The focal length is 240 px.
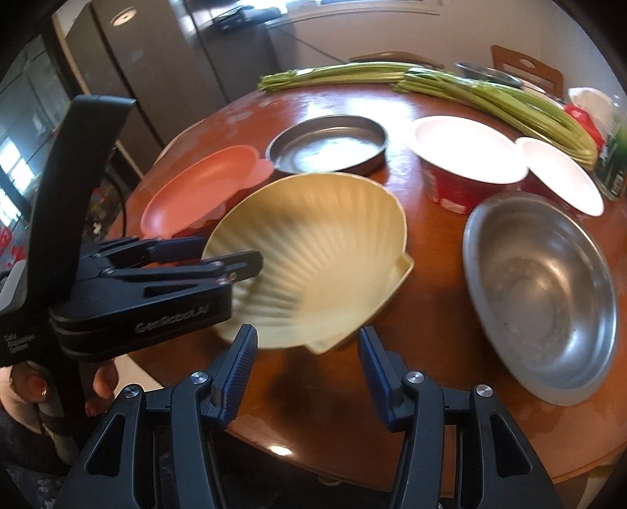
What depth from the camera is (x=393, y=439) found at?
0.103 metres

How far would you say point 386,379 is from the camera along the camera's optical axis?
75 mm

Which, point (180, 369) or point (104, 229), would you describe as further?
point (104, 229)

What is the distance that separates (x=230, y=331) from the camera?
5.70 inches

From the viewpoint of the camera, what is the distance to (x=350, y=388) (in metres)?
0.127

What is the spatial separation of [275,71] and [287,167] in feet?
4.150

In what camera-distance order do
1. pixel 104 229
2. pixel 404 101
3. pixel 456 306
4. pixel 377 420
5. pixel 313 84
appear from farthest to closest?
pixel 104 229 → pixel 313 84 → pixel 404 101 → pixel 456 306 → pixel 377 420

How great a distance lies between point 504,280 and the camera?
13.1cm

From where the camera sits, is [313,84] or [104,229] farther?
[104,229]

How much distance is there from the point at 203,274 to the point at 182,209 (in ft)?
0.608

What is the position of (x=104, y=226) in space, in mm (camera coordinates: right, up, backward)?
(-1335, 271, -1138)

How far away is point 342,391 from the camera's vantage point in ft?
0.416

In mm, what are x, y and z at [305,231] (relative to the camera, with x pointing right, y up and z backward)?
(-3, 28, -187)

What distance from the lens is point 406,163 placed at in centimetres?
22.4

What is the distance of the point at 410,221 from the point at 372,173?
73mm

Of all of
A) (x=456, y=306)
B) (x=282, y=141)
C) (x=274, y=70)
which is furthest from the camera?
(x=274, y=70)

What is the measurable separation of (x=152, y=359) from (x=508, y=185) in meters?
0.305

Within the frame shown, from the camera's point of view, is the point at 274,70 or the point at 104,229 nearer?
the point at 274,70

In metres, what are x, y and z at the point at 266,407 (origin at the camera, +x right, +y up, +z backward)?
(-0.027, -0.086, -0.130)

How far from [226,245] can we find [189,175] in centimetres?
17.1

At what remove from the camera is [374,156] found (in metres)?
0.205

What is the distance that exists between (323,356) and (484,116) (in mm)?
442

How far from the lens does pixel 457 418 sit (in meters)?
0.060
